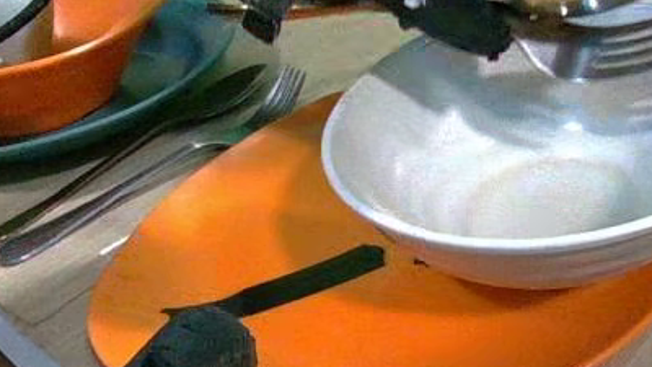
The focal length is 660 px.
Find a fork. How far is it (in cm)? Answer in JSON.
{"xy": [22, 247], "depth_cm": 30.2}
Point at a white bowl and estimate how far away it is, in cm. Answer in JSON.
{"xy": [517, 176], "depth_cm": 26.9}
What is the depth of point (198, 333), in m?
0.086
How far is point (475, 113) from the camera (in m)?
0.277
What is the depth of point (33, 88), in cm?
33.9
